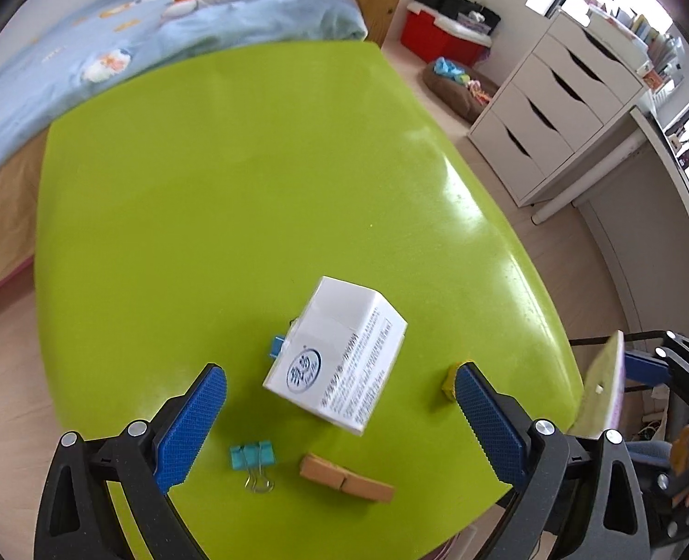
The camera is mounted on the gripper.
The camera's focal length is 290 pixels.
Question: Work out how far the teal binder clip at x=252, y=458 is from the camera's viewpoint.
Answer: 0.131 m.

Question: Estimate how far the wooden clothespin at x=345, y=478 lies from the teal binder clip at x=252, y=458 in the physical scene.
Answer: 0.055 m.

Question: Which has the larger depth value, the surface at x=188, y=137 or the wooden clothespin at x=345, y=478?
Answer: The surface at x=188, y=137.

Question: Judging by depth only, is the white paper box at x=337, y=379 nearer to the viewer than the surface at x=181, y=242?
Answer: Yes.

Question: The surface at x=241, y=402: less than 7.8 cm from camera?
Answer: No.

